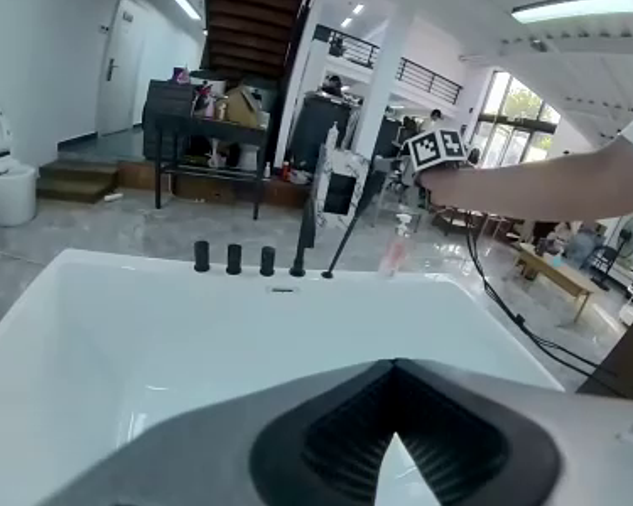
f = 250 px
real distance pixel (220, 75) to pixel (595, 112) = 5.75 meters
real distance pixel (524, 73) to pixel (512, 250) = 2.93 meters
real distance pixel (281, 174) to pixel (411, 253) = 1.75 meters
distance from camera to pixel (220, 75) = 3.03 meters
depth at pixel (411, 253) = 2.58 meters
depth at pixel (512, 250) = 3.35 meters
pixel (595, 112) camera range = 2.14 meters
